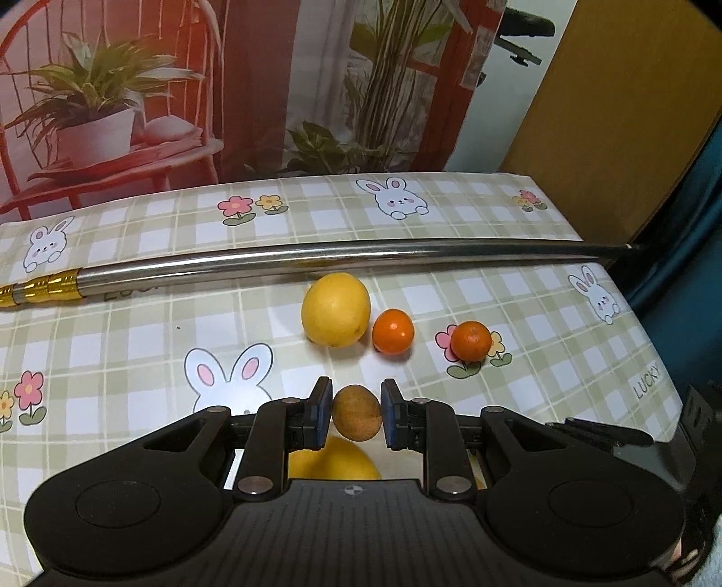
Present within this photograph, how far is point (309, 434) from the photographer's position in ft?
0.327

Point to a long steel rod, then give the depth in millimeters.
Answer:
[316,255], 303 millimeters

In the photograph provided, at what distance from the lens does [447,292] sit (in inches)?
13.41

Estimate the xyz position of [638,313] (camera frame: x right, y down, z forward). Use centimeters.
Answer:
(58.6, 1.5, 51.0)

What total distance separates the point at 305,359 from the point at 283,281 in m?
0.081

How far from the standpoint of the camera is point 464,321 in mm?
323

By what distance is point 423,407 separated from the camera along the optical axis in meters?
0.106

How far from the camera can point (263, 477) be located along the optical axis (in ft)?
0.202

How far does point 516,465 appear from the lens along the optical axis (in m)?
0.065

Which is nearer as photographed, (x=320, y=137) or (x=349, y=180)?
(x=349, y=180)

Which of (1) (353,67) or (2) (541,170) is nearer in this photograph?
(1) (353,67)

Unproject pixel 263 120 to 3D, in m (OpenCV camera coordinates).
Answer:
(-0.154, -0.317, 0.501)

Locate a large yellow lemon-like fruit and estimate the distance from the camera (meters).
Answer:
[336,309], 0.250 meters

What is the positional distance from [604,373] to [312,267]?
1.177ft

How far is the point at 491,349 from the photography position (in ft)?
1.016

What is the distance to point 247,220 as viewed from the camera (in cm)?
35.2

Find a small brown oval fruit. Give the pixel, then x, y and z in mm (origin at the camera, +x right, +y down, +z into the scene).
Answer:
(357, 418), at (1, 47, 136)

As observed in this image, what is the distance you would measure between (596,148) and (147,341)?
2.281 ft

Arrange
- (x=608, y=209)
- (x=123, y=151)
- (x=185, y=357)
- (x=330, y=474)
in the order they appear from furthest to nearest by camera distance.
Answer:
(x=608, y=209) → (x=123, y=151) → (x=185, y=357) → (x=330, y=474)

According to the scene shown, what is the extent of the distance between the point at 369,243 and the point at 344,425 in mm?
214
